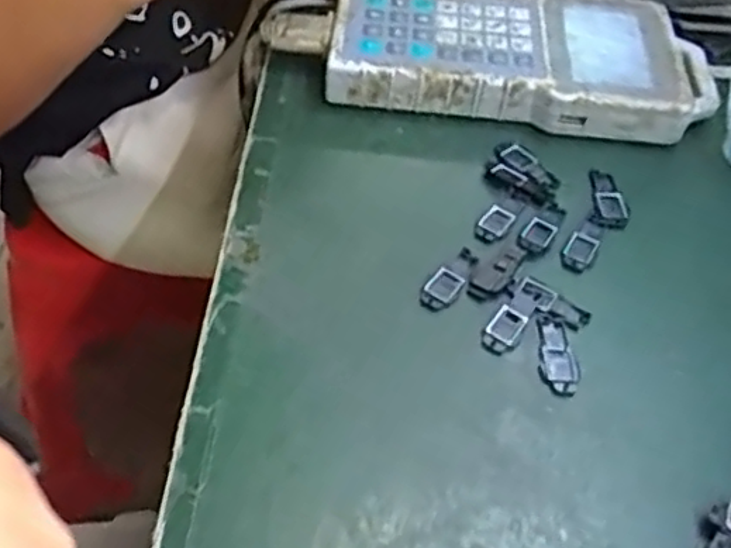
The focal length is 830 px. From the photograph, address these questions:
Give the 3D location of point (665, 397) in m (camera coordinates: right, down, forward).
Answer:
(0.129, 0.053, 0.364)

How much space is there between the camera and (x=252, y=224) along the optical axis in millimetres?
411

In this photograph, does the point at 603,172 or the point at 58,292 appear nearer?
the point at 603,172

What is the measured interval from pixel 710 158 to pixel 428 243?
0.183m

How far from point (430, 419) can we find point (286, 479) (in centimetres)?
6.6

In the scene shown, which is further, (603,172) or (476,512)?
(603,172)

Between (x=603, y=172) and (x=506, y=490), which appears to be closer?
(x=506, y=490)

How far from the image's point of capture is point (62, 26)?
47.3 centimetres

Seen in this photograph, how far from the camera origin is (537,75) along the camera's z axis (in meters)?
0.458

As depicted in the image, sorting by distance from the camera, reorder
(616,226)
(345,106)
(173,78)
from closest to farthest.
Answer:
(616,226) < (345,106) < (173,78)

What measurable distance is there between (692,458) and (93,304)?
0.543 metres

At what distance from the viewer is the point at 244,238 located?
1.337ft

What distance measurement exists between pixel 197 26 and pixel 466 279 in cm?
36.2

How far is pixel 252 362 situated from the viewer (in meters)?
0.363

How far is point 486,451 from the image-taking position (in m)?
0.346

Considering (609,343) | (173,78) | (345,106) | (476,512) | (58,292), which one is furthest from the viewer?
(58,292)

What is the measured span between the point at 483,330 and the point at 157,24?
0.403 meters

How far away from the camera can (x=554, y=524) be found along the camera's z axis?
32.8 centimetres

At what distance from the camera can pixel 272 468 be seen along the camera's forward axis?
33.3 cm

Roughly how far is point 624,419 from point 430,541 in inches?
4.00

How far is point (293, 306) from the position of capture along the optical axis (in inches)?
15.19

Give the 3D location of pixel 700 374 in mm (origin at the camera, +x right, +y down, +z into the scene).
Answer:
(147, 43, 372)

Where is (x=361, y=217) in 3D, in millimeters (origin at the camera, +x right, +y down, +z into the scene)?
(-2, -29, 424)
